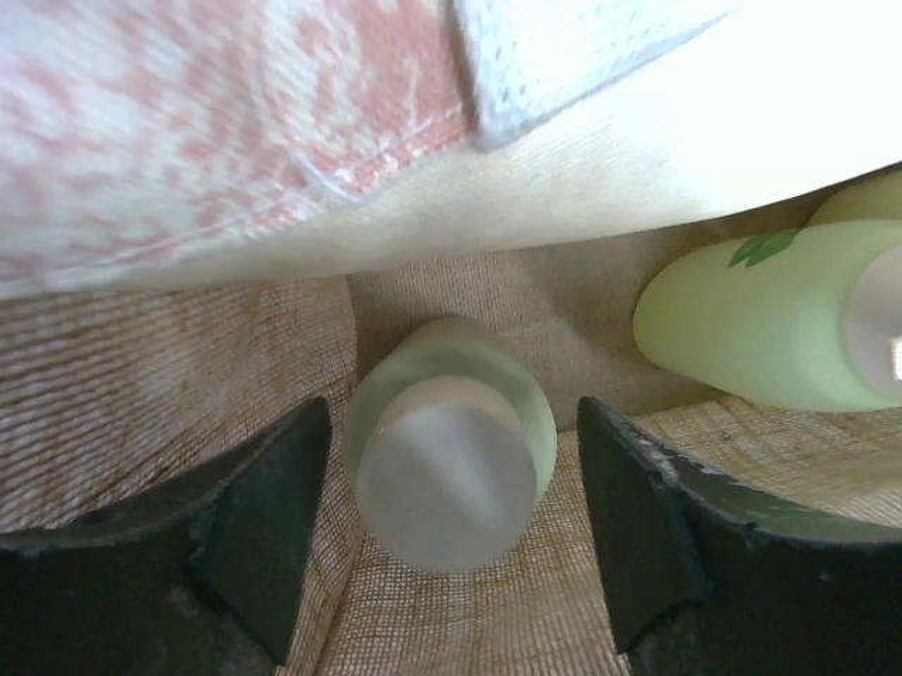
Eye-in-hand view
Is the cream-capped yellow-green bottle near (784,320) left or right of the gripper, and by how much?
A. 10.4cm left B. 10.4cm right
B
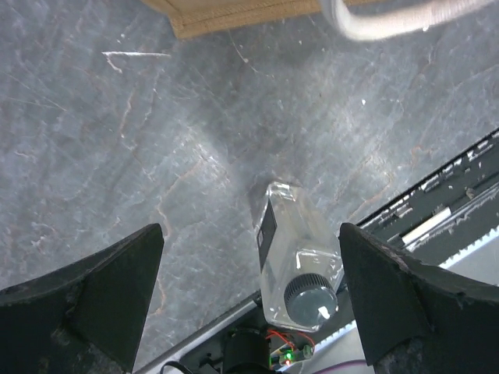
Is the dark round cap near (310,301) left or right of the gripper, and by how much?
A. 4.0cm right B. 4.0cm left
A
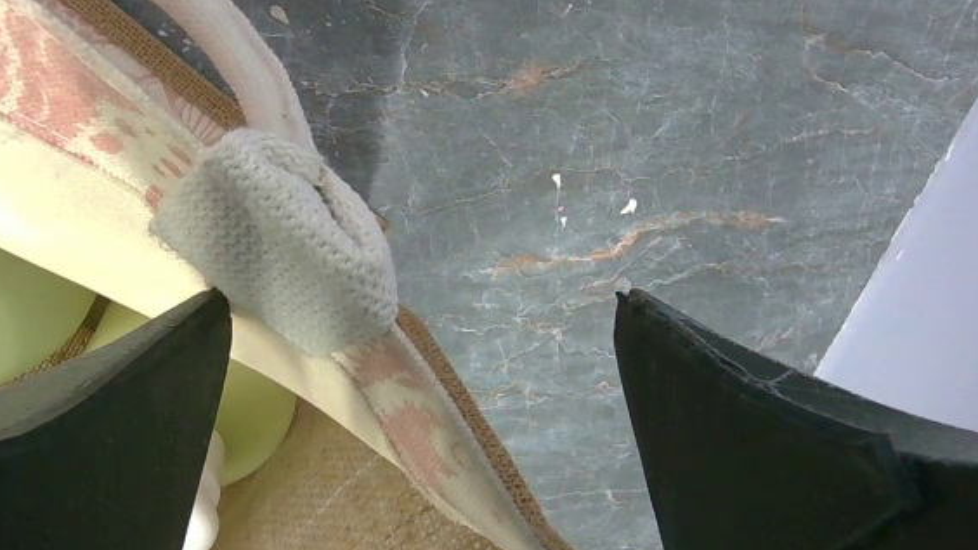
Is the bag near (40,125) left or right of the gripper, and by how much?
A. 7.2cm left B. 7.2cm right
A
